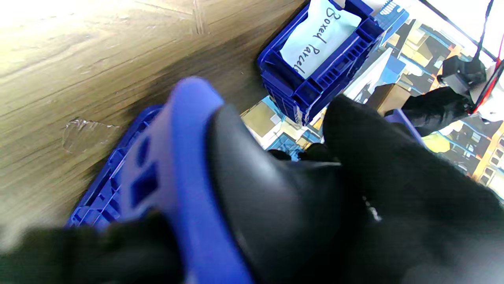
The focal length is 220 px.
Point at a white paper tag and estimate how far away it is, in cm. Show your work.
Position in the image: (319, 34)
Endpoints: (302, 21), (334, 50)
Apparent size = sqrt((334 - 302)^2 + (50 - 21)^2) = 43 px
Real size: about 7.8 cm
Depth = focal length * real size / apparent size = 220 * 7.8 / 43 = 39.9 cm
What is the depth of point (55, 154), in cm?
24.2
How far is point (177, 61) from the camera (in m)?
0.276
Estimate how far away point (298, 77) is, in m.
0.388
